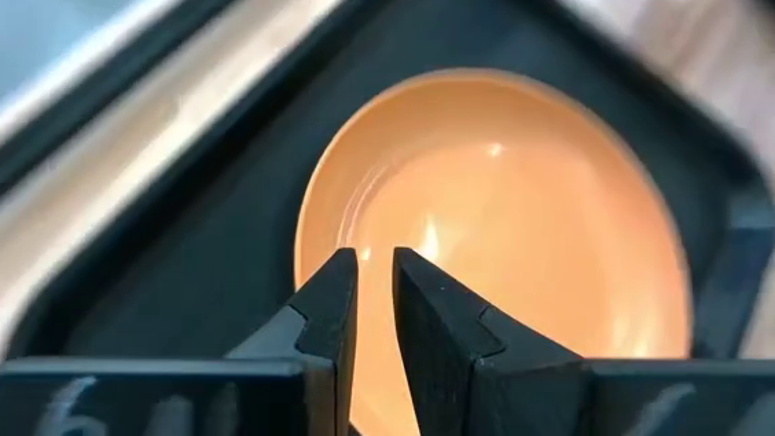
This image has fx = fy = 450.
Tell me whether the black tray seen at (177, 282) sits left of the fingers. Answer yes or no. yes
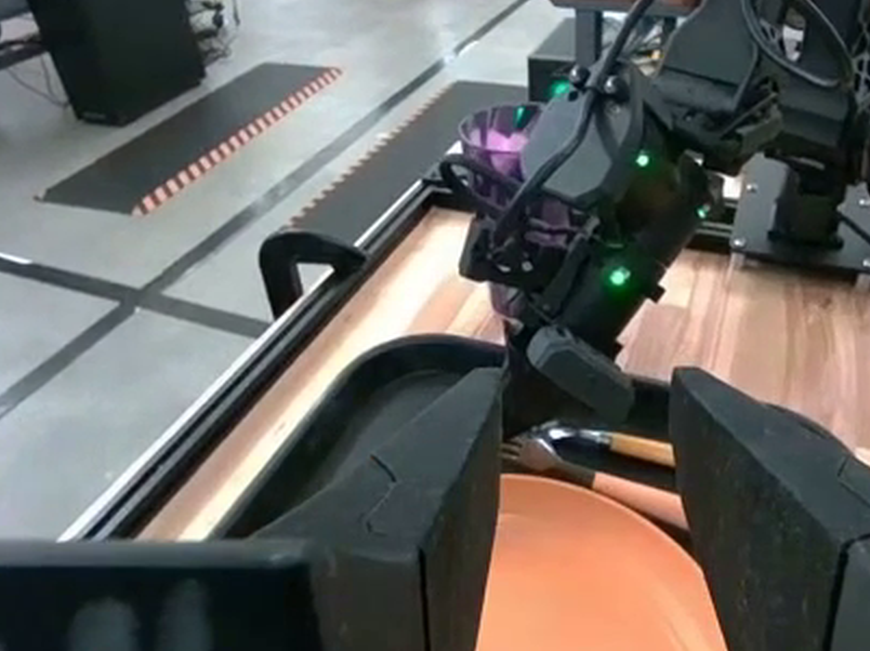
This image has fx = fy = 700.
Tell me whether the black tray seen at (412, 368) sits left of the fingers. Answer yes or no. yes
